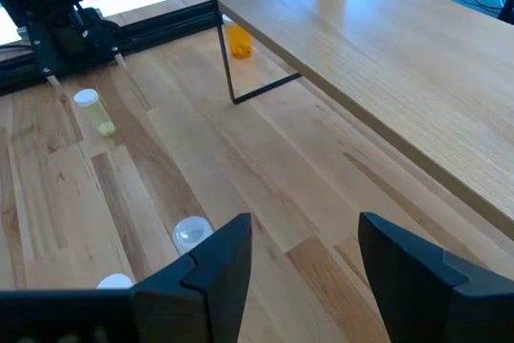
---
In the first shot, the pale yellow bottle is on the left.
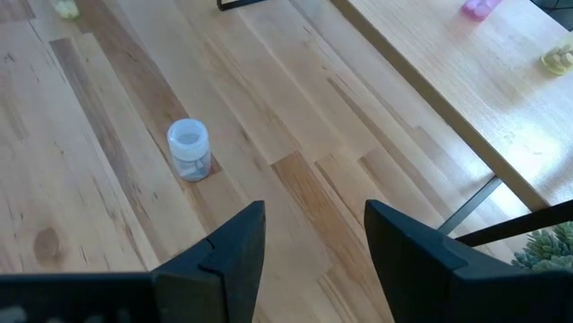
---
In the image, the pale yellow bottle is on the right.
